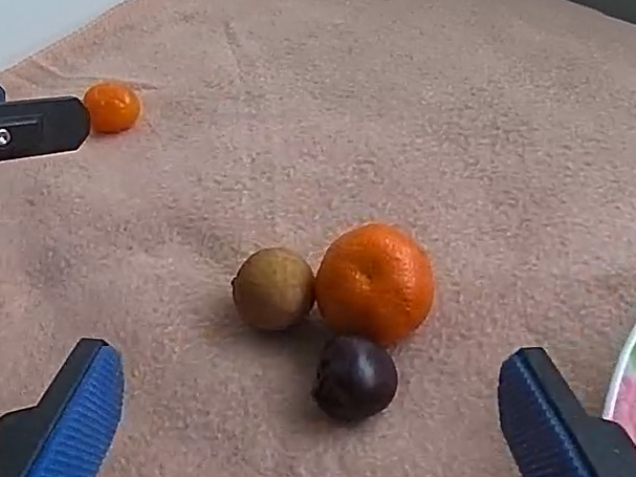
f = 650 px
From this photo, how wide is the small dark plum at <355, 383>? Close to 2.3 centimeters.
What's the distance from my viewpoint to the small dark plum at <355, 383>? Its depth is about 17.2 centimeters.
